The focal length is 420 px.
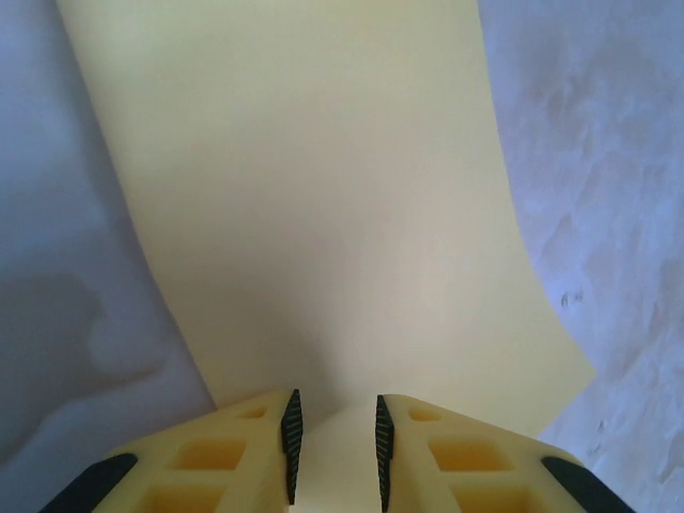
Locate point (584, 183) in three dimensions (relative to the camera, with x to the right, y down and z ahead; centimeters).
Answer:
(8.6, -2.7, 14.4)

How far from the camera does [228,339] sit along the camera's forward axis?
0.277 ft

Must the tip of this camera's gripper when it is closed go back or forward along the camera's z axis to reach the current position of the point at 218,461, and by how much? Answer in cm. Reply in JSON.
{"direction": "back", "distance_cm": 2.2}

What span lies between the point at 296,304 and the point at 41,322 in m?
0.046

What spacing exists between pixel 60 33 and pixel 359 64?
0.182 ft

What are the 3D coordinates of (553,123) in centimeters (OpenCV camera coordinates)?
(6.8, -4.3, 13.0)

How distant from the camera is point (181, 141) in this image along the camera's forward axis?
0.075 metres

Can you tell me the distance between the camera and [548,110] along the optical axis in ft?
0.421

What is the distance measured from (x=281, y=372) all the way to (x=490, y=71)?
95 millimetres

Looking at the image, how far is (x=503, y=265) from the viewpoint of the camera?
0.418 ft

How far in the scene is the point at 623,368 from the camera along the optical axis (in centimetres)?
18.1

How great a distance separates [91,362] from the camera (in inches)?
2.83

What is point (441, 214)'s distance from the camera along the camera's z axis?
0.363 ft

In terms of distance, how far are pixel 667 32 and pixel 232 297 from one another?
0.191 metres

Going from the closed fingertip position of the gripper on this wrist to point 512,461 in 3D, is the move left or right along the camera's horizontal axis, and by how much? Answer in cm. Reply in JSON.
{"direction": "right", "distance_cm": 2.6}

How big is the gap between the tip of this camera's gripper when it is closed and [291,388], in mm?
12

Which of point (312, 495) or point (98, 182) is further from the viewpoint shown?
point (312, 495)

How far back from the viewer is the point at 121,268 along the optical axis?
7.2 cm

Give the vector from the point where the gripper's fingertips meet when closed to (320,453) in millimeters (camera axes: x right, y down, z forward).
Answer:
(-4, 12, 7)

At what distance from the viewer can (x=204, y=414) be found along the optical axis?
8.4 centimetres

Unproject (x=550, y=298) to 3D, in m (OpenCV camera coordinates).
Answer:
(0.074, 0.013, 0.143)

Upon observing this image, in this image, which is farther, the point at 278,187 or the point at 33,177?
the point at 278,187

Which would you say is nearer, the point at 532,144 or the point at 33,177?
the point at 33,177

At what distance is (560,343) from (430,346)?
0.066 metres

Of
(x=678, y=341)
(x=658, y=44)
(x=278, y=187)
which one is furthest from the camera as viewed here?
(x=678, y=341)

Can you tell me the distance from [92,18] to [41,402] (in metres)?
0.062

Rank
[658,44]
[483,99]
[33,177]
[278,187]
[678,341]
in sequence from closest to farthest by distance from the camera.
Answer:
[33,177], [278,187], [483,99], [658,44], [678,341]
